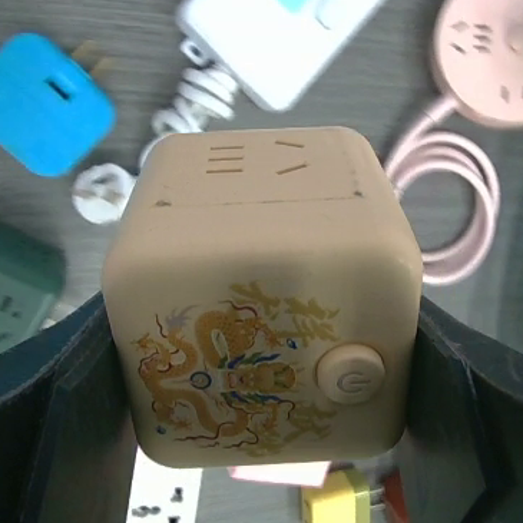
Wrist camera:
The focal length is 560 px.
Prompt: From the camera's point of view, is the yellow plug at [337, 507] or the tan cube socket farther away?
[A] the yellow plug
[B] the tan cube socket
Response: A

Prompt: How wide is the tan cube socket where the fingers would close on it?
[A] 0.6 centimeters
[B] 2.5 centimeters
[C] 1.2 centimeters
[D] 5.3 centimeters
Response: D

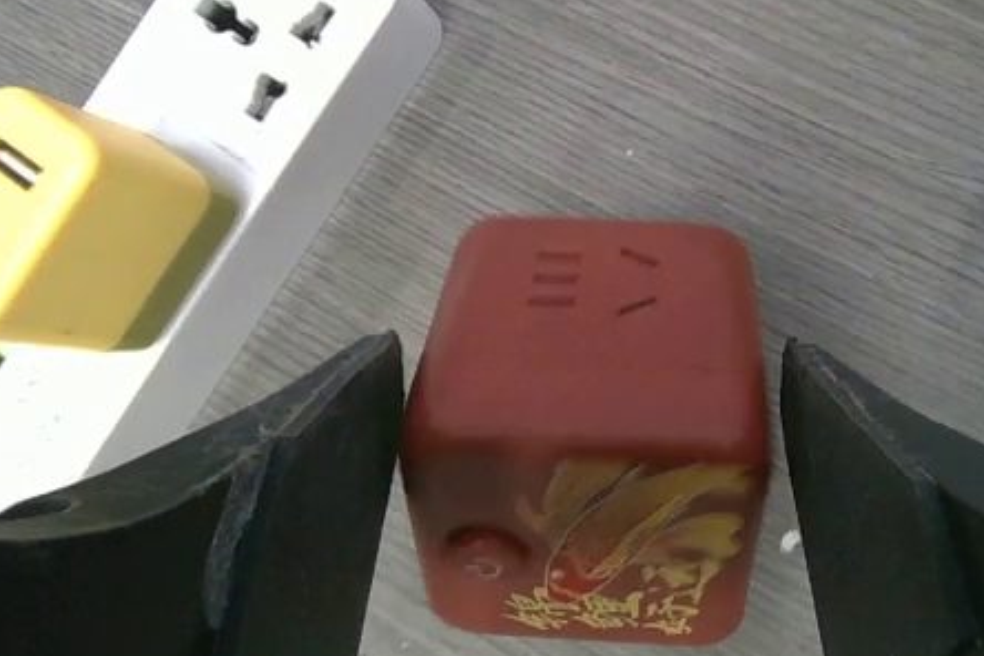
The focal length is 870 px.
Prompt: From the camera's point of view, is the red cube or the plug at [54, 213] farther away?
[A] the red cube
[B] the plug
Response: B

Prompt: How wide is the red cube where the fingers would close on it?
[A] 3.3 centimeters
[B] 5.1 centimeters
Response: B

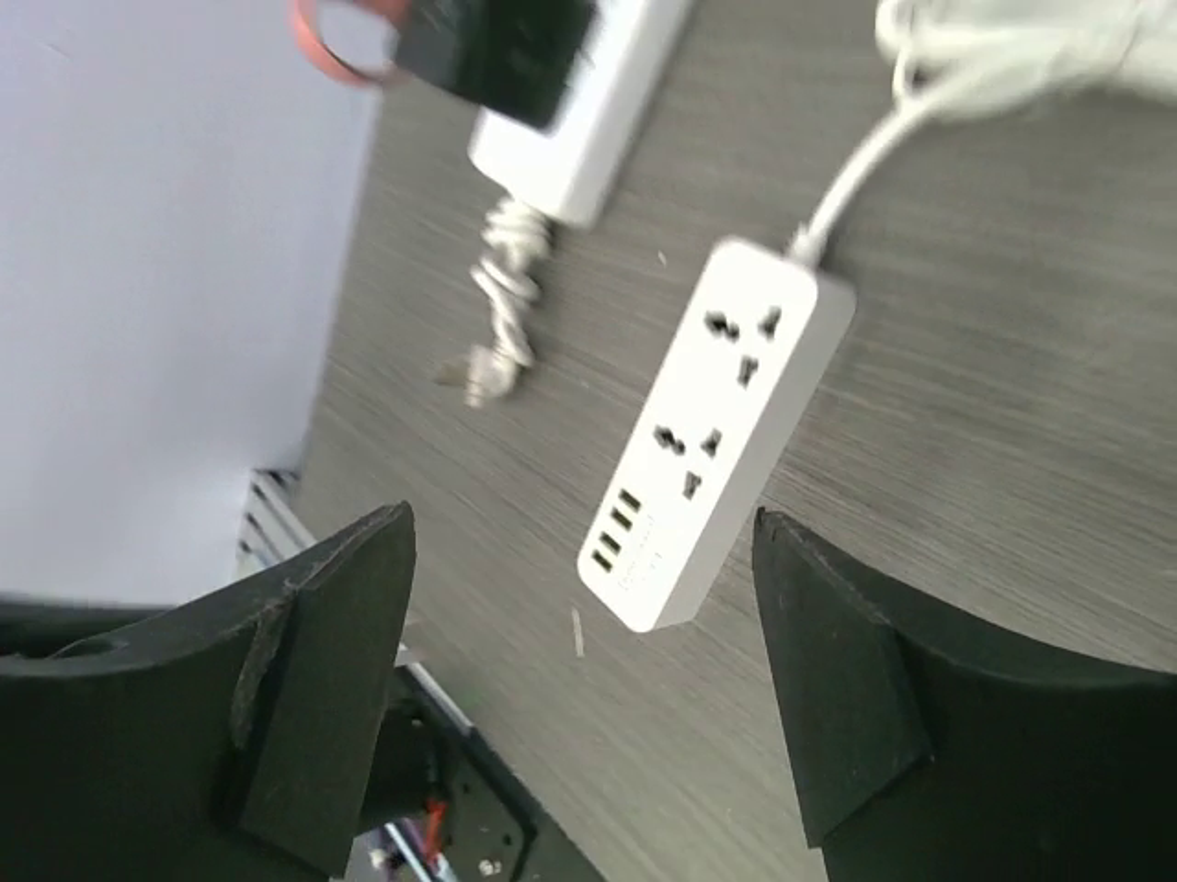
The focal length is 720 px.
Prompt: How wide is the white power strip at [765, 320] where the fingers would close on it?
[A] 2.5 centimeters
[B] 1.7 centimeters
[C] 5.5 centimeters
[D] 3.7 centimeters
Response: C

